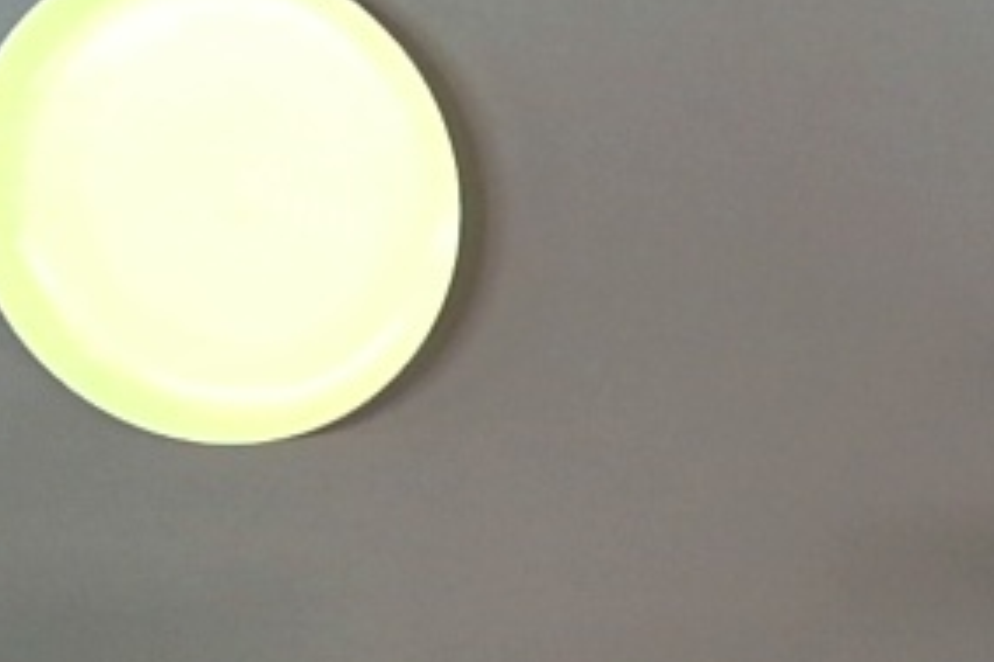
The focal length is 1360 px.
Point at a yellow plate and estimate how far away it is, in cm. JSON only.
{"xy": [211, 166], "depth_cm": 51.6}
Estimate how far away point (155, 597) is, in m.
0.556
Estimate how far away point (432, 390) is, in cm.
53.7
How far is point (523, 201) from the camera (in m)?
0.522
